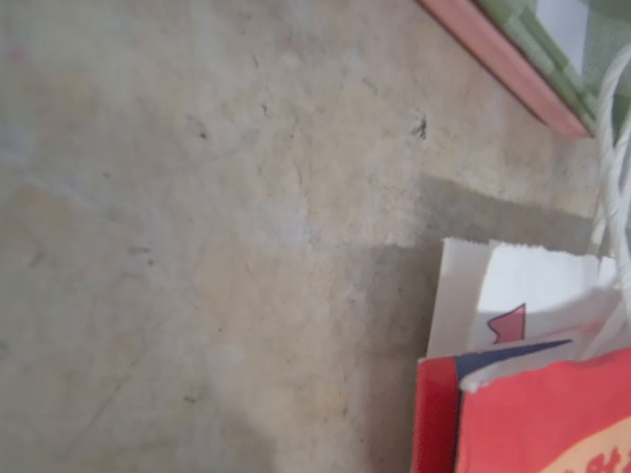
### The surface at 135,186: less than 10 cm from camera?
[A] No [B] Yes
[B] Yes

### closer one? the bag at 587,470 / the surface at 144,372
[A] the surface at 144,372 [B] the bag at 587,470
[A] the surface at 144,372

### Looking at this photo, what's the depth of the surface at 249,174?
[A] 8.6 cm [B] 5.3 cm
[A] 8.6 cm

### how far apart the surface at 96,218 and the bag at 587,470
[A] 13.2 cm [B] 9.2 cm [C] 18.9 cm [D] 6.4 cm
[A] 13.2 cm

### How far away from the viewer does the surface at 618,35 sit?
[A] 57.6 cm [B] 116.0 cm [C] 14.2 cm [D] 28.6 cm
[C] 14.2 cm

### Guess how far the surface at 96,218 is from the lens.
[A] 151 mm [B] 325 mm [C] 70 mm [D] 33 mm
[C] 70 mm

